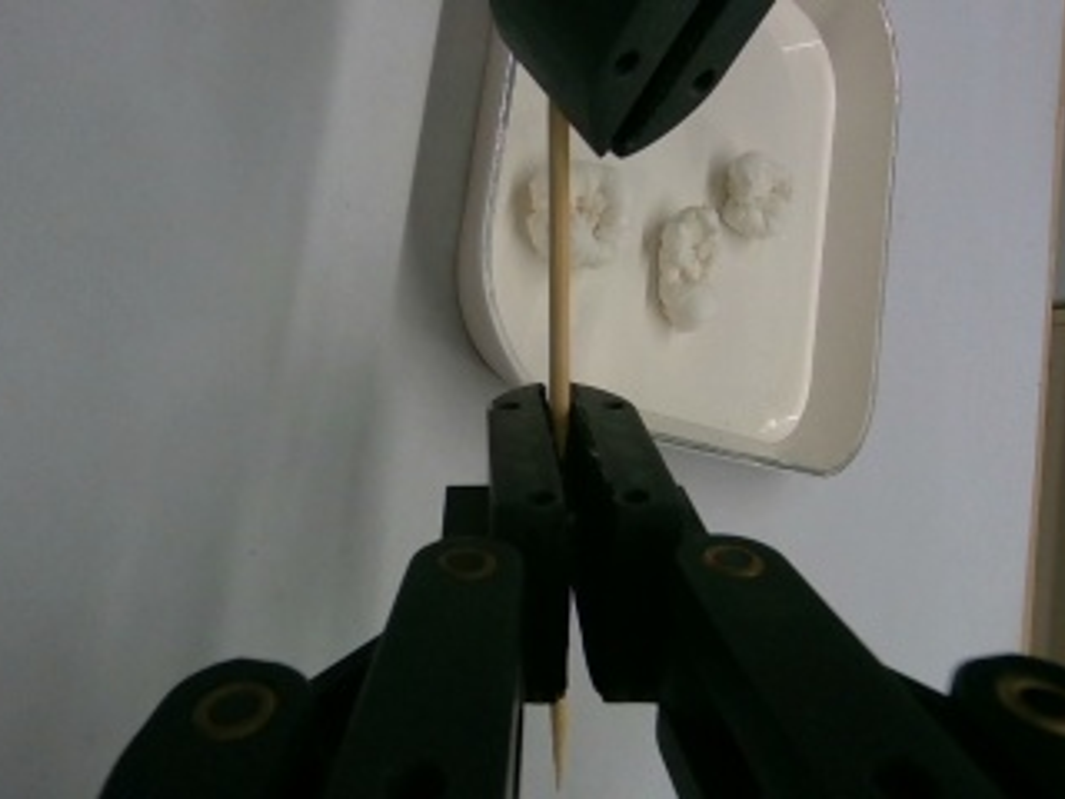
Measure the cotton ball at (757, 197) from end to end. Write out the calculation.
Physical size ≈ 2.0 cm
Edge pixels: (753, 238), (761, 158)
Size in the image = √((761 - 753)² + (238 - 158)²) = 80 px
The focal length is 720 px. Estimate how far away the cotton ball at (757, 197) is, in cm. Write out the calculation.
Distance from the camera = focal length × physical size / size in the image = 720 × 2.0 / 80 = 18.0 cm
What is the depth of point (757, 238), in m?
0.193
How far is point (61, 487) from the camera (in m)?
0.101
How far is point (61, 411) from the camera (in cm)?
10.1
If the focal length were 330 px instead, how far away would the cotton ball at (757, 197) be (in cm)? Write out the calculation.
Distance from the camera = focal length × physical size / size in the image = 330 × 2.0 / 80 = 8.2 cm
